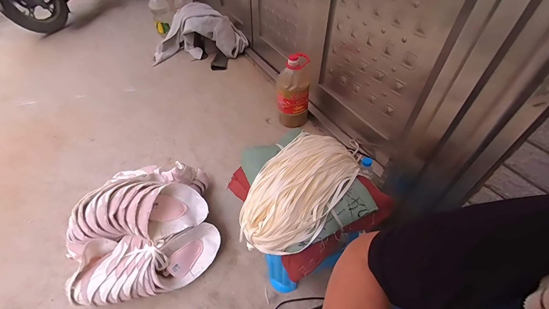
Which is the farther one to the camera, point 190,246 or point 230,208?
point 230,208

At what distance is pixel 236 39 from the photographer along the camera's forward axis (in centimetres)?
194.3

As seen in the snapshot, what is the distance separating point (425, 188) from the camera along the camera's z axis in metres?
0.807

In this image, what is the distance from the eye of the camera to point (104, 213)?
0.706 m

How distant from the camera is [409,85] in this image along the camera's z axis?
885 millimetres

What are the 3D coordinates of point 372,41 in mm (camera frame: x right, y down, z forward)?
(373, -430, 957)

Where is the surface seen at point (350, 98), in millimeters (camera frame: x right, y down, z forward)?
(352, -260, 1163)

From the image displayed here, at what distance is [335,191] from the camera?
62.5 centimetres

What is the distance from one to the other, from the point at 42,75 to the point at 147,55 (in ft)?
2.517

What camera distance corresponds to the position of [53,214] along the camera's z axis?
99.7cm

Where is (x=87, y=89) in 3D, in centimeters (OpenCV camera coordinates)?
(-121.6, -42.2, 164.2)

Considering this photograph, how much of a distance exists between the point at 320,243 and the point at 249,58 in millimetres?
1624

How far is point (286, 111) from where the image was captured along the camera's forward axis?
1.279 metres

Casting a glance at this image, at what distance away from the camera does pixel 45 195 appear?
41.41 inches

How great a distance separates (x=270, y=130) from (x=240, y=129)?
16.1cm

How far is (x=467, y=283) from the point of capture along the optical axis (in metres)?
0.193

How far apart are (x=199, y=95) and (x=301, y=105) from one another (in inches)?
27.21

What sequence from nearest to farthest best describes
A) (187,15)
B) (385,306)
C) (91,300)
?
(385,306) → (91,300) → (187,15)

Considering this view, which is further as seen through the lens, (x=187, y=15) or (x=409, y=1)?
(x=187, y=15)

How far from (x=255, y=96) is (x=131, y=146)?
0.735 meters

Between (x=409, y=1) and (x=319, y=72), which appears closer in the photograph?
(x=409, y=1)

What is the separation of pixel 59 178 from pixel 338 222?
1.218 metres

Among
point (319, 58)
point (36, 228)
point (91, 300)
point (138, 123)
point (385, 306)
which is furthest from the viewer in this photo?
point (138, 123)
